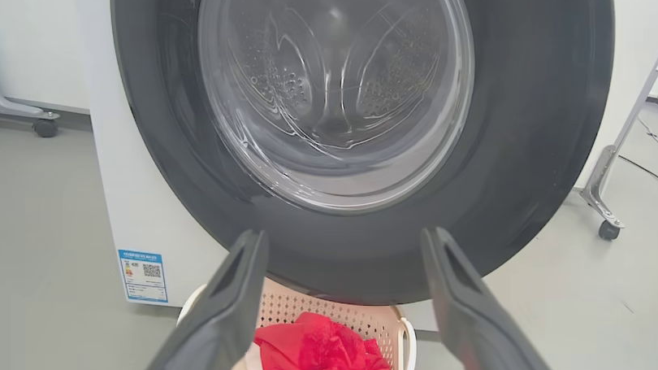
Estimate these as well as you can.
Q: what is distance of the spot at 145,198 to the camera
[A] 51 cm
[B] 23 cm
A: [A]
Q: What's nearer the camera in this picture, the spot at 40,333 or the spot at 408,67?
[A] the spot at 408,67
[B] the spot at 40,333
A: [A]
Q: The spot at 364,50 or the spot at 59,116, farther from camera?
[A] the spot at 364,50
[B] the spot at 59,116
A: [B]
